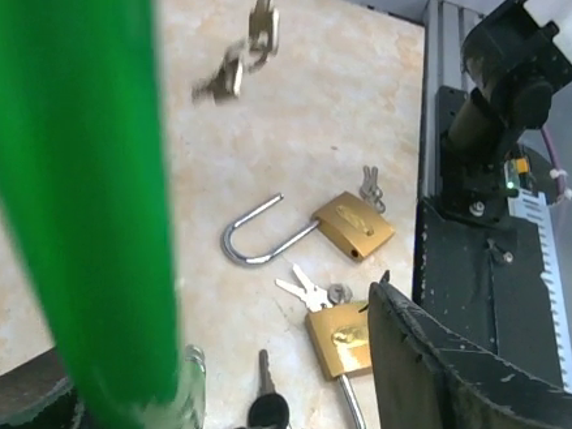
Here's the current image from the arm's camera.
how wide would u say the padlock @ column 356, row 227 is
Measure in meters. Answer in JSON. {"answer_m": 0.056}
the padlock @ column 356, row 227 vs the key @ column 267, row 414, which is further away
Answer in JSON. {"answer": "padlock"}
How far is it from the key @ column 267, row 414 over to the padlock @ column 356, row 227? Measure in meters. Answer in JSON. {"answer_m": 0.175}
